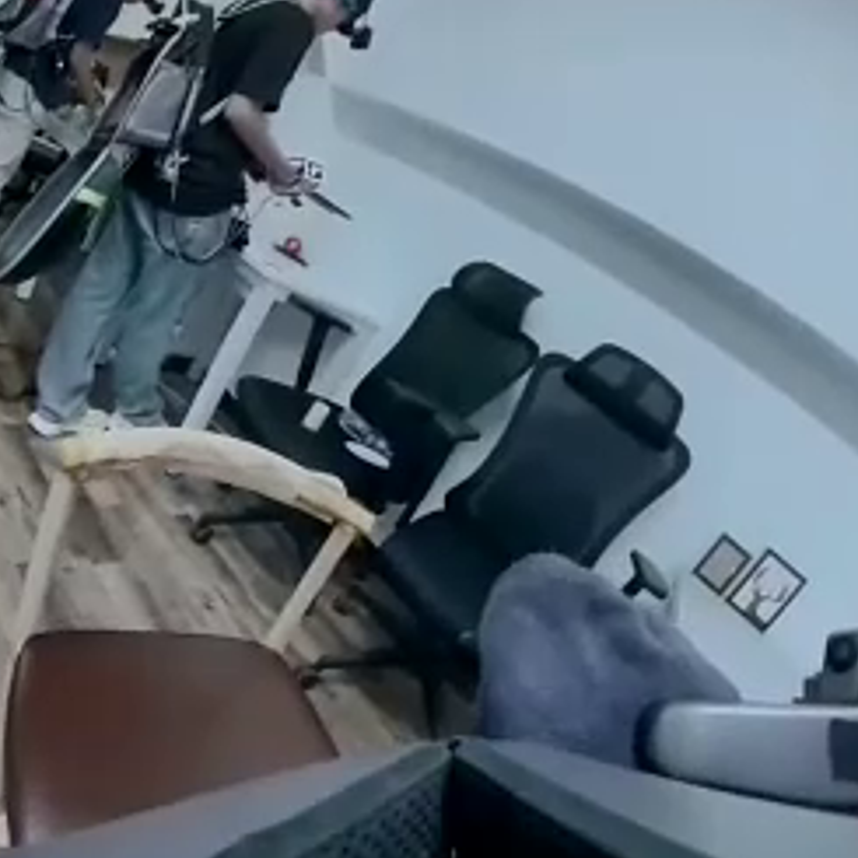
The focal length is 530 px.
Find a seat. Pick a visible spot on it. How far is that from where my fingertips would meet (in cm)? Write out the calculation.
Where the fingertips would meet: at (486, 744), depth ≈ 11.0 cm
Seat: at (590, 446), depth ≈ 145.1 cm
Forward = object depth − fingertip depth = 145.1 − 11.0 = 134.1 cm
Right of the fingertips ≈ 38.5 cm
Down from the fingertips ≈ -20.8 cm
Distance = √(forward² + right² + down²) = √(134.1² + 38.5² + (-20.8)²) = 141.1 cm
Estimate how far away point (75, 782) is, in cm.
40.7
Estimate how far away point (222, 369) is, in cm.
153.3
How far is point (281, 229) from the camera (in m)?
2.076
